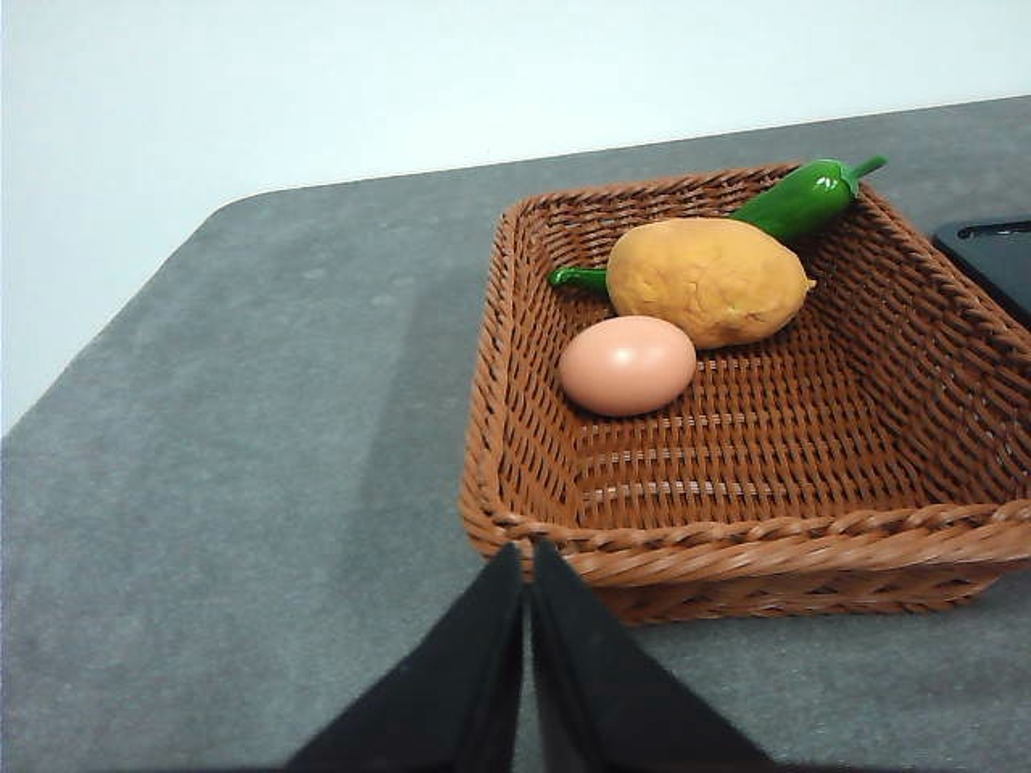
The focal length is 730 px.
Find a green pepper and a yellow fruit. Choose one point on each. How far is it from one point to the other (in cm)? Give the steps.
Green pepper: pixel (811, 194), depth ~ 36.3 cm
Yellow fruit: pixel (714, 277), depth ~ 32.3 cm
Gap across the image ~ 7.4 cm
Depth gap = 36.3 - 32.3 = 4.0 cm
Distance = sqrt(gap across the image**2 + depth gap**2) = sqrt(7.4**2 + 4.0**2) = 8.4 cm
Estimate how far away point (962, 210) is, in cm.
49.1
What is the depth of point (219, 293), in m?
0.52
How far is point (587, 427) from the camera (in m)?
0.32
